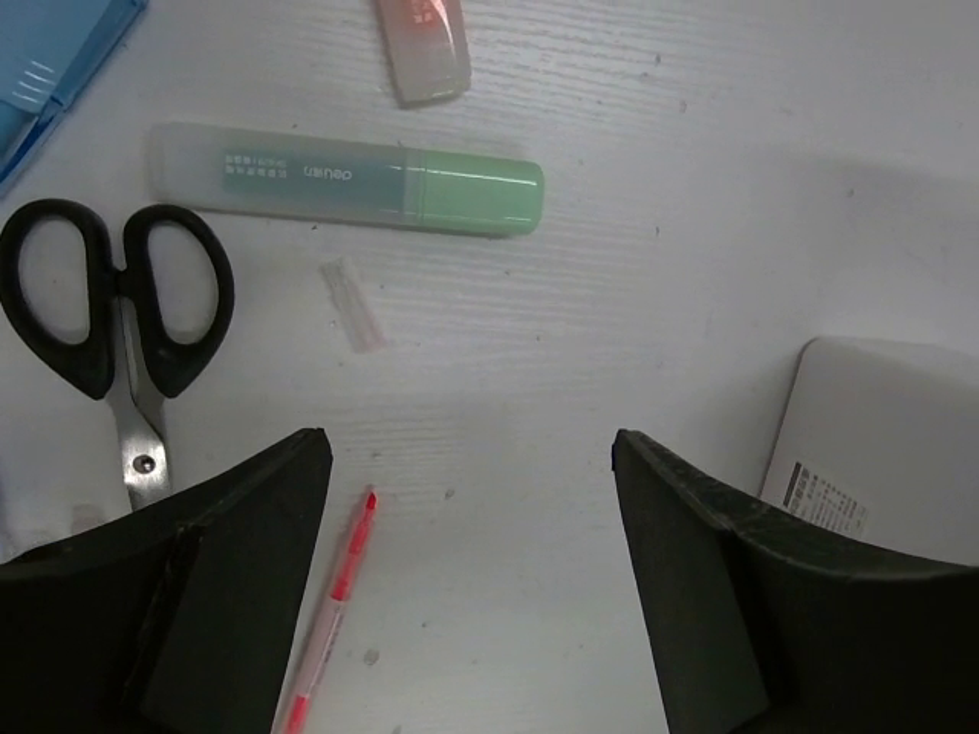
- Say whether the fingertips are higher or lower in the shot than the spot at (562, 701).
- Higher.
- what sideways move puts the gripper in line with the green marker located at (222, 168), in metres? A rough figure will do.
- Left 0.07 m.
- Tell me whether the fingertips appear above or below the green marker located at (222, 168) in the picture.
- Below.
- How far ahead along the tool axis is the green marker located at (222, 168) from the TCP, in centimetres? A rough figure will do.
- 8 cm.
